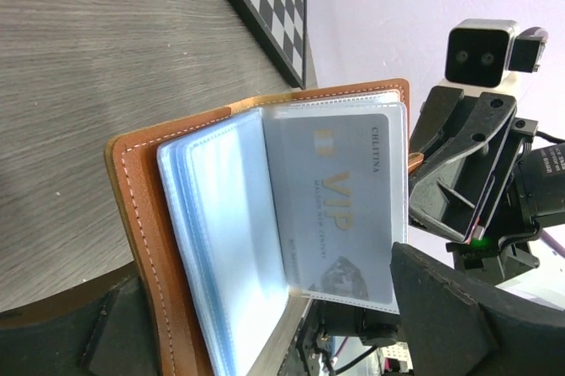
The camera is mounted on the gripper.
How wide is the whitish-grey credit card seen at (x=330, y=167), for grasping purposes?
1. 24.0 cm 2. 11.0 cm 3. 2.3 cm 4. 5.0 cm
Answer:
4
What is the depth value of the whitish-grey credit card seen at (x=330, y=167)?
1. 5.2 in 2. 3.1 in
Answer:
1
